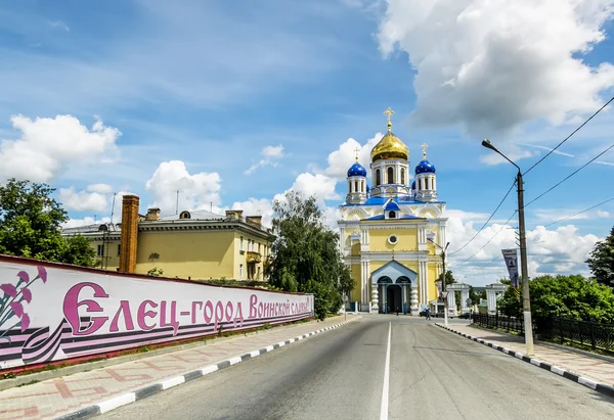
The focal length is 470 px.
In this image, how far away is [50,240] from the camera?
106 feet

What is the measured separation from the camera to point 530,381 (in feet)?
33.5

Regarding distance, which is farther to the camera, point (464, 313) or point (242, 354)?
point (464, 313)

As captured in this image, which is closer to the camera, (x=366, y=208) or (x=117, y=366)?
(x=117, y=366)

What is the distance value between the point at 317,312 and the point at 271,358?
26.9 m

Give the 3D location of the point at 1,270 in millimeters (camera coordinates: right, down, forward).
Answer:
(-5321, 1052, 8227)

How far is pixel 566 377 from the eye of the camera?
36.2ft

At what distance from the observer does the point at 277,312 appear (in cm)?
2645

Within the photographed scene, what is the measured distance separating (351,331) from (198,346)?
549 inches

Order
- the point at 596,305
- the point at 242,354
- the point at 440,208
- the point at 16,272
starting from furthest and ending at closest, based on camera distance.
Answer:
the point at 440,208, the point at 596,305, the point at 242,354, the point at 16,272

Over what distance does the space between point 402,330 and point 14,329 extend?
24672 mm

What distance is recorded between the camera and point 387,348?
55.4 feet

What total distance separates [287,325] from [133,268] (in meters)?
20.3

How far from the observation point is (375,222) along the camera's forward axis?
68500 millimetres

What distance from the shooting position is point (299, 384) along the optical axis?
29.4ft

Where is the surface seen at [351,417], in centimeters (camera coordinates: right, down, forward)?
(61, 285, 647)

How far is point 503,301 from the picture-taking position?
22328 millimetres

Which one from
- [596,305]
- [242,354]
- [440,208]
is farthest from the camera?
[440,208]

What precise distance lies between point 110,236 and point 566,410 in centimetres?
4359

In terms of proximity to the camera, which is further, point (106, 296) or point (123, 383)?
point (106, 296)

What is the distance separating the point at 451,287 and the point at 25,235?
2079 inches

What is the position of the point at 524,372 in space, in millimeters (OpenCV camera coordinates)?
(5388, 4032, 11703)

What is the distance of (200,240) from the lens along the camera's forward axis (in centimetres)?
4234
